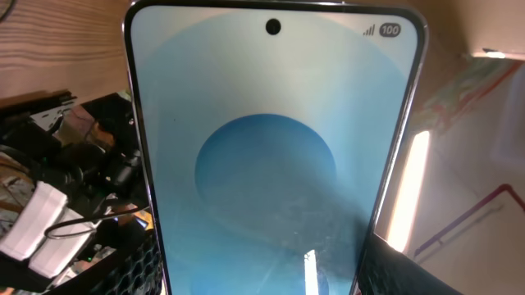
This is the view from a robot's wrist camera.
1. Robot, is the phone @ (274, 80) under 4 cm from your finger tips?
No.
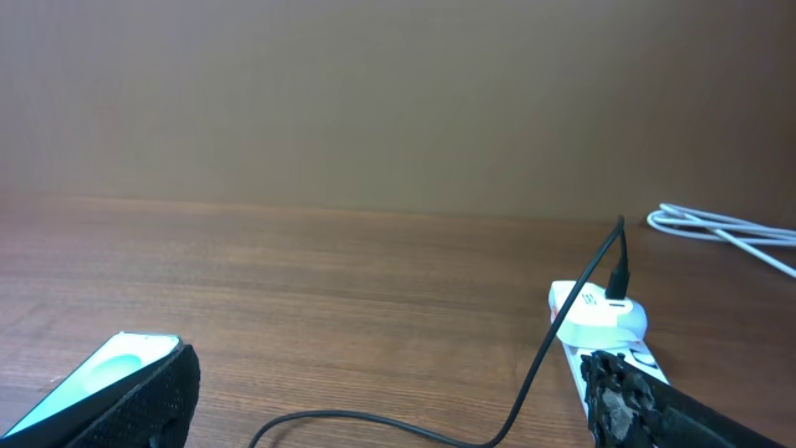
2. Robot, is the phone @ (133, 350) under 20 cm from your finger tips?
No.
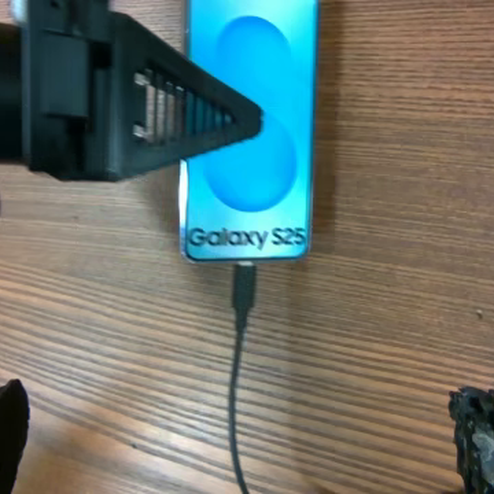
3. Robot, is the phone under 30 cm from your finger tips?
Yes.
